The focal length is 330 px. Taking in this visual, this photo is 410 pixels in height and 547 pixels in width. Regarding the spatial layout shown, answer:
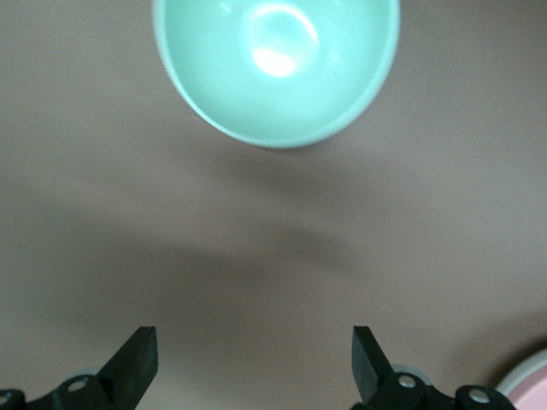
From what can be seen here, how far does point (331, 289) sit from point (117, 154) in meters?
0.208

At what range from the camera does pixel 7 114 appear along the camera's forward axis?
0.836 ft

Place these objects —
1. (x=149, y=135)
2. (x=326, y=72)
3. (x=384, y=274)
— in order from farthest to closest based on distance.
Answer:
1. (x=384, y=274)
2. (x=149, y=135)
3. (x=326, y=72)

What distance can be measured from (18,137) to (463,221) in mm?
362

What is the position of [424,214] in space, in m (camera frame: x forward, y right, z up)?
(0.267, 0.120, -0.005)

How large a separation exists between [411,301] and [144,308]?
0.237 meters

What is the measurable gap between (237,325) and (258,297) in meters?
0.035

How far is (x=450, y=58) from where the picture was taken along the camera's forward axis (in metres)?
0.236

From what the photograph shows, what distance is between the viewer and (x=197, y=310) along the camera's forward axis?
0.296 meters

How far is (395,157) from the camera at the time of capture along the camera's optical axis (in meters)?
0.256

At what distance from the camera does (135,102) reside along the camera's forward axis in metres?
0.250

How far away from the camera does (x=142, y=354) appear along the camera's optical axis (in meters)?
0.134

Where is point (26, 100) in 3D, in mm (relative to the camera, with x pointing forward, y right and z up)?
(252, -192, 83)

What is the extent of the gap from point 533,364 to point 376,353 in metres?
0.246

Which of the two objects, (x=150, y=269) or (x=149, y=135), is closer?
(x=149, y=135)

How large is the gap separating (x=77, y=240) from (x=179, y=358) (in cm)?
14.2

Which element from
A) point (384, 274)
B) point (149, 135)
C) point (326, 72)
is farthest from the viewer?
point (384, 274)

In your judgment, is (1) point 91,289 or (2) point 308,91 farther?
(1) point 91,289

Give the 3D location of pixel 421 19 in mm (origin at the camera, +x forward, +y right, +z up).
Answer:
(230, 102, 133)

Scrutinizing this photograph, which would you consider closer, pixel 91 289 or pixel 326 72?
pixel 326 72

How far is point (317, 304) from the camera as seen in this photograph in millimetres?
291

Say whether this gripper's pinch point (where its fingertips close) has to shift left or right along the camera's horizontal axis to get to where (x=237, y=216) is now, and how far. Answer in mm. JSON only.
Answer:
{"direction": "left", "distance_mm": 22}

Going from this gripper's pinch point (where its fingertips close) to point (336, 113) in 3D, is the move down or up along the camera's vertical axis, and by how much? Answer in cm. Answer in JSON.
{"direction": "up", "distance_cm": 12.4}

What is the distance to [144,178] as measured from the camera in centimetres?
26.6

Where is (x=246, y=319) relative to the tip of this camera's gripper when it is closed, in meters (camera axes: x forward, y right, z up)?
(0.133, -0.016, -0.037)

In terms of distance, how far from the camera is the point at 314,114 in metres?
0.225

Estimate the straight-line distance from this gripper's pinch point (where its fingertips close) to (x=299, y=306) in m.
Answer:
0.134
